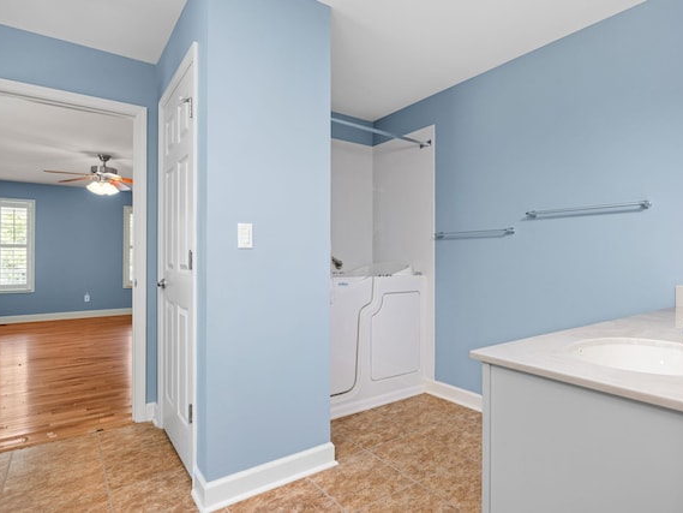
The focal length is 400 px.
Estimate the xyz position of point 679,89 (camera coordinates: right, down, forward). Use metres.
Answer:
(1.58, -0.78, 1.85)

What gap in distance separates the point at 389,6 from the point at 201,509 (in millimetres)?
2488

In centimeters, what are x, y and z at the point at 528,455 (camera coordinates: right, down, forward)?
(42, 45, 90)

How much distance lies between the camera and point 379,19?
7.10ft

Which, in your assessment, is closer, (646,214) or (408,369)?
(646,214)

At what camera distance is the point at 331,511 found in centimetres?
168

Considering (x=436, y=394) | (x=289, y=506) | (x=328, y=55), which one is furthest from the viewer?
(x=436, y=394)

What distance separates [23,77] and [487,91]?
9.18ft

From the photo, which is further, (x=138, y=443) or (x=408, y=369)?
(x=408, y=369)

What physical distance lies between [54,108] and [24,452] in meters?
2.77

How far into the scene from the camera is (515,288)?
2566 mm

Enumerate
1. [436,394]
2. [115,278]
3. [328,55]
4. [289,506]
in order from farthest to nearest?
[115,278], [436,394], [328,55], [289,506]

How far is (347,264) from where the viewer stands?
359 cm

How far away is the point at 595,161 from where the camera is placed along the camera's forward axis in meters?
2.16

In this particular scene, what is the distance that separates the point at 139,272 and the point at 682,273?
3.01 metres

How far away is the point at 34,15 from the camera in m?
2.16

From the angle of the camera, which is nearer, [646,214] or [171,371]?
[646,214]

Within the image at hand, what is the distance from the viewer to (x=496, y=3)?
6.60 feet

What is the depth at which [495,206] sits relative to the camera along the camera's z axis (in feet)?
8.86

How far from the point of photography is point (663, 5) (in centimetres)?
189

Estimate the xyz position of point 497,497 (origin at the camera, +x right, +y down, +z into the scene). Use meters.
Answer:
(0.38, 0.58, 0.96)

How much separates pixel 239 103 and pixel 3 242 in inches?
280

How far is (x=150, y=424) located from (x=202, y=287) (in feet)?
4.56
